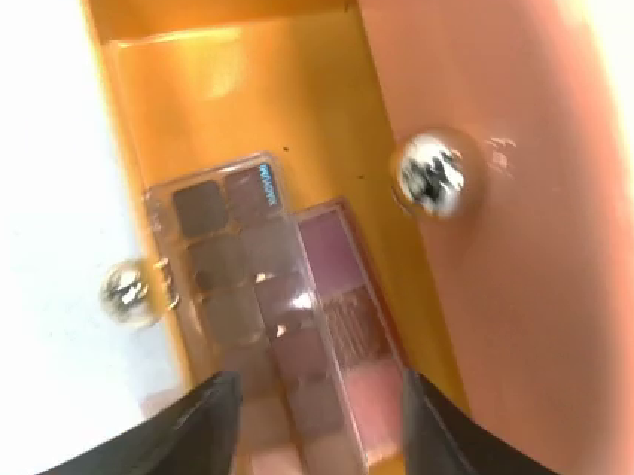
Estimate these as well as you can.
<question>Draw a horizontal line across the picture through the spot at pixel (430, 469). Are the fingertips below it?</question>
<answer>No.</answer>
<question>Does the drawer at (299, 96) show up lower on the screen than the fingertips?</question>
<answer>No.</answer>
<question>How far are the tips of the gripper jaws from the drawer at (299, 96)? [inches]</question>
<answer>The drawer at (299, 96) is 6 in away.</answer>
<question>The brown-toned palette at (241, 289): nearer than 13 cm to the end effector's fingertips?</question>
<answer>Yes</answer>
